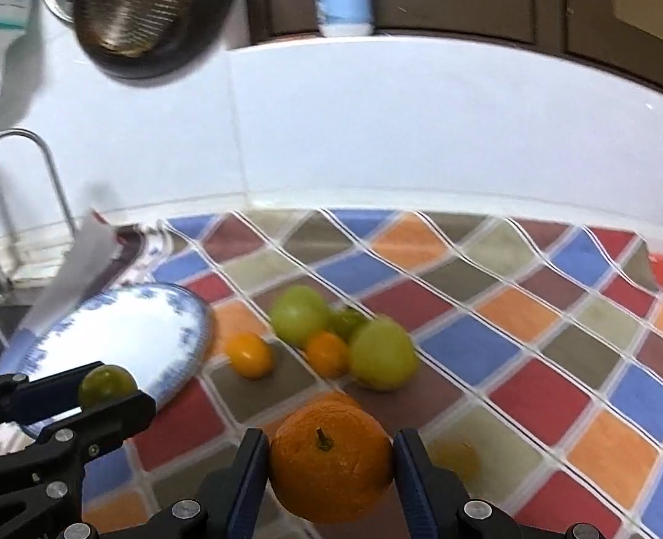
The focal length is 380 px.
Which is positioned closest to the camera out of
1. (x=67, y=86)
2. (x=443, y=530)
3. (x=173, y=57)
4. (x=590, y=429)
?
(x=443, y=530)

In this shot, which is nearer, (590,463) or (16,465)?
(16,465)

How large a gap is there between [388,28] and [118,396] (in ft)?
1.56

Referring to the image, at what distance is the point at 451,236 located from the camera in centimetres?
42.4

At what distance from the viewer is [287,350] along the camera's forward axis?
305mm

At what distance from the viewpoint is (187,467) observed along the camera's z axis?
21.2 cm

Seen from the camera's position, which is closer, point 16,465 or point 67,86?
point 16,465

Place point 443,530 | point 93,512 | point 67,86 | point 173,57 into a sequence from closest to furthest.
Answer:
point 443,530 → point 93,512 → point 173,57 → point 67,86

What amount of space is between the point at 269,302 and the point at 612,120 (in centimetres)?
46.6

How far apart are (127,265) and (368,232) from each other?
0.32 m

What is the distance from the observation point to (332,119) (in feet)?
1.36

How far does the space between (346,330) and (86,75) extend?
48.3 centimetres

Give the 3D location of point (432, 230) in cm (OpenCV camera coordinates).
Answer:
(11.6, -4.7, 42.5)

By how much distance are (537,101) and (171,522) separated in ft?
1.57

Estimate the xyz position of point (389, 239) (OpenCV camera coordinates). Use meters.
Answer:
(0.067, -0.035, 0.437)

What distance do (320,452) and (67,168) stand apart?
1.937 feet

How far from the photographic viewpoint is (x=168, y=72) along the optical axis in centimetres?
39.0

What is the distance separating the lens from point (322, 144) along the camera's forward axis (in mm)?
431

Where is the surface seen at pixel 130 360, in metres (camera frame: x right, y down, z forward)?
(-0.182, 0.076, 0.300)

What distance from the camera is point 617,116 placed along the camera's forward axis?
0.34 metres

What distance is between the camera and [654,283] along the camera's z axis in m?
0.36

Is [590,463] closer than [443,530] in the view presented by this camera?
No

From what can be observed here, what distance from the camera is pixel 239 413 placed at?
250mm
